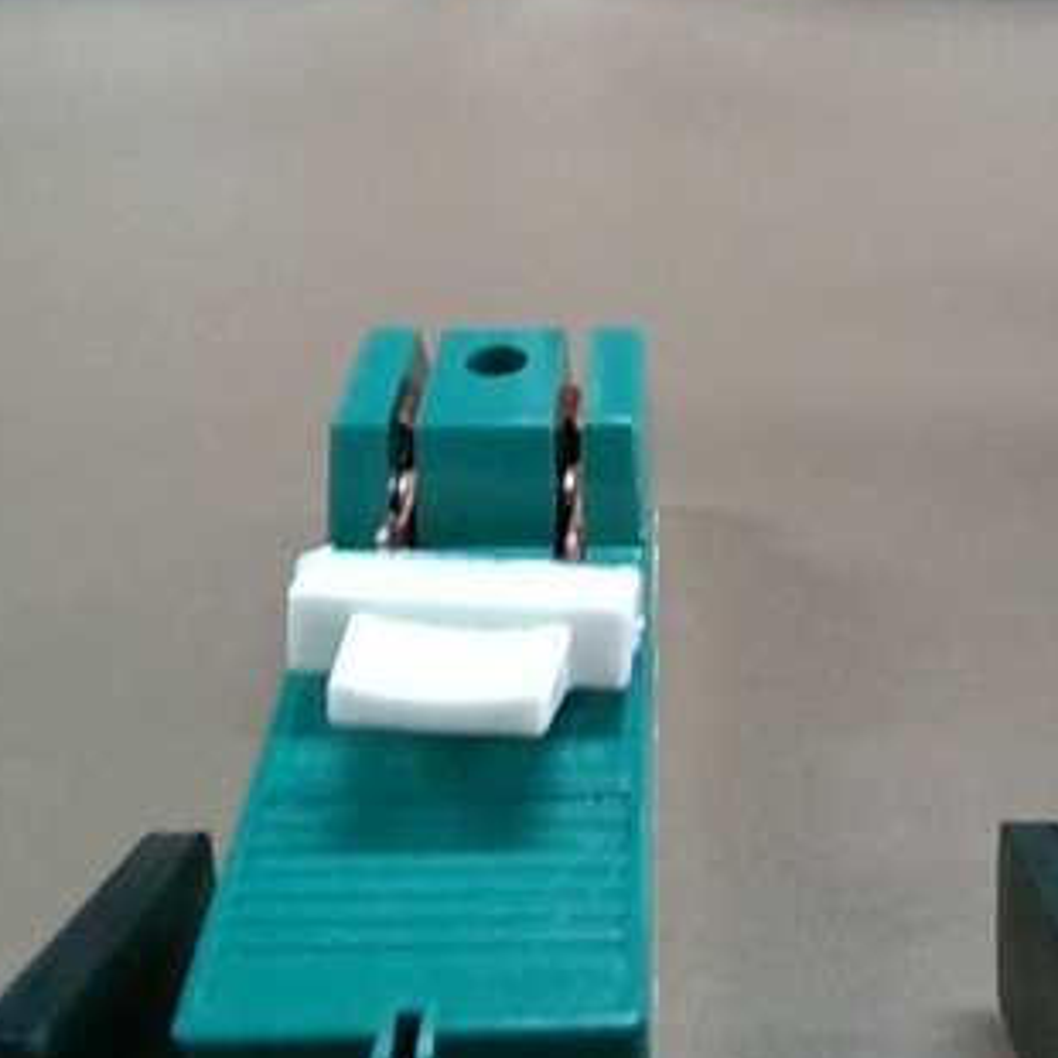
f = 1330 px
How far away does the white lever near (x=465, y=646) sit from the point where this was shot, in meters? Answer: Approximately 0.138 m
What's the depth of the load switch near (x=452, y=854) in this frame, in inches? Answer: Approximately 5.1 in
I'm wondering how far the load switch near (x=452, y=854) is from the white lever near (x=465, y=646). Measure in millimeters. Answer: Approximately 20 mm
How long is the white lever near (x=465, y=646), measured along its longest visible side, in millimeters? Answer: Approximately 37 mm
